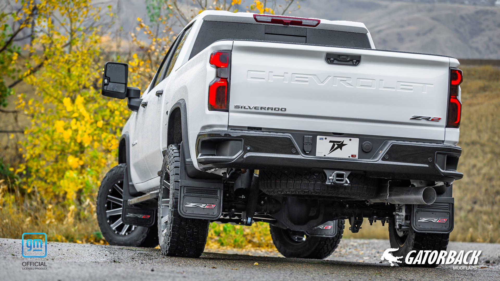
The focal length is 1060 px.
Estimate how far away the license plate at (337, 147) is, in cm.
775.0
